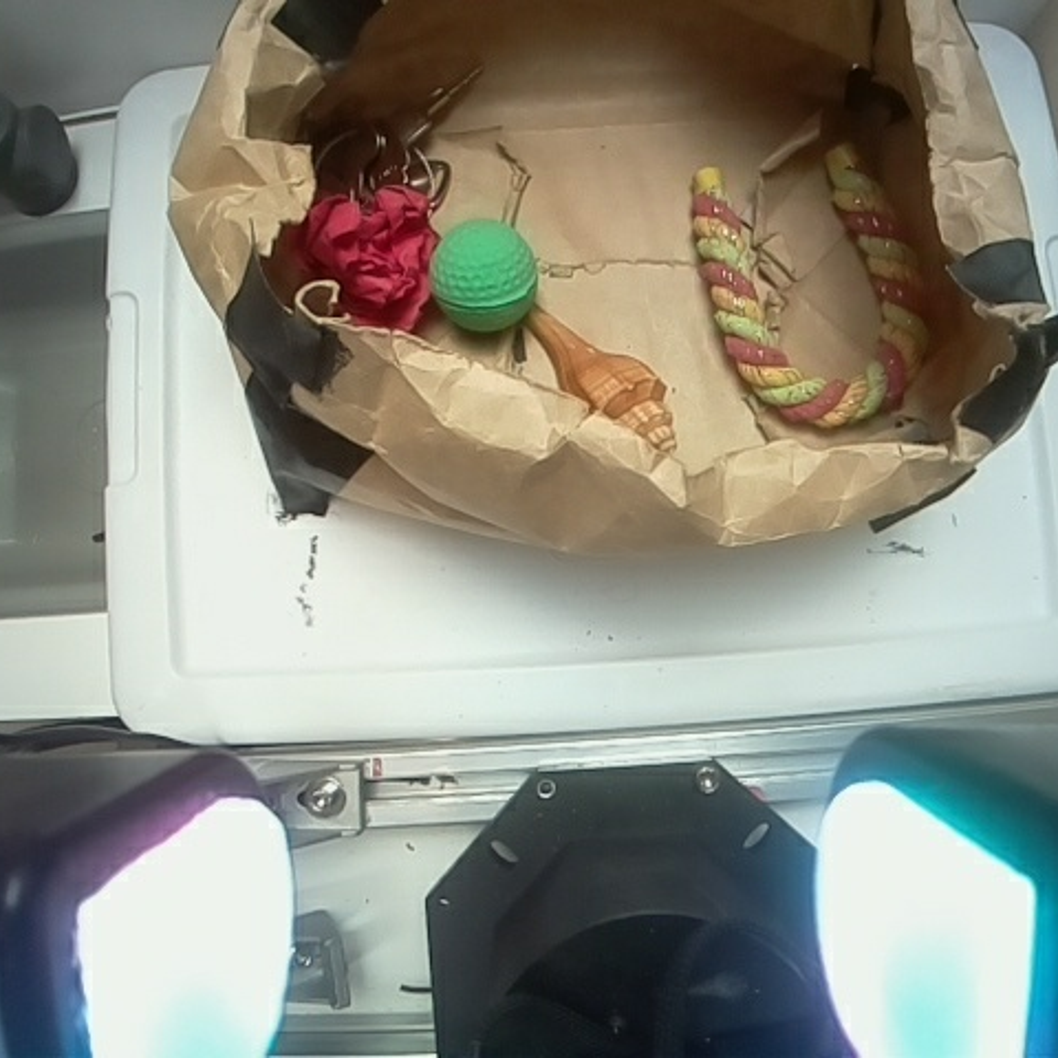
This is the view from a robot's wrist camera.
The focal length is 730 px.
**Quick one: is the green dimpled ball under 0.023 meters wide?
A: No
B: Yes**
A

